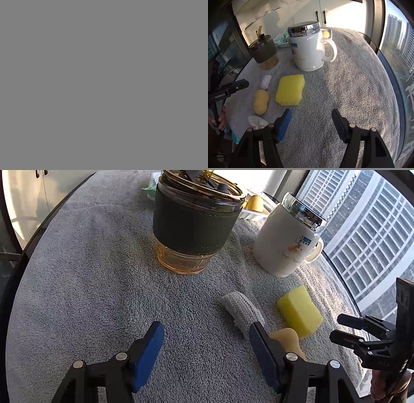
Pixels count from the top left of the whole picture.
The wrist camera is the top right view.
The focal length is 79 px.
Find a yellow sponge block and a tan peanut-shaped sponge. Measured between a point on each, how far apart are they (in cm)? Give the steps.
Yellow sponge block: at (290, 89), depth ~ 15.5 cm
Tan peanut-shaped sponge: at (261, 102), depth ~ 14.7 cm
Difference in the image plane ~ 7.3 cm
Depth difference = 15.5 - 14.7 = 0.8 cm
Total distance = sqrt(difference in the image plane**2 + depth difference**2) = sqrt(7.3**2 + 0.8**2) = 7.3 cm
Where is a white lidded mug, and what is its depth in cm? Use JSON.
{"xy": [309, 49], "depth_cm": 15.5}
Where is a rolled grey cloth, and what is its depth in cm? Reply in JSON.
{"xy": [266, 82], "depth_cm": 18.8}
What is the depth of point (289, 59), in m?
0.26
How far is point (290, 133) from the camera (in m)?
0.13
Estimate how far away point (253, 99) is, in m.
0.19
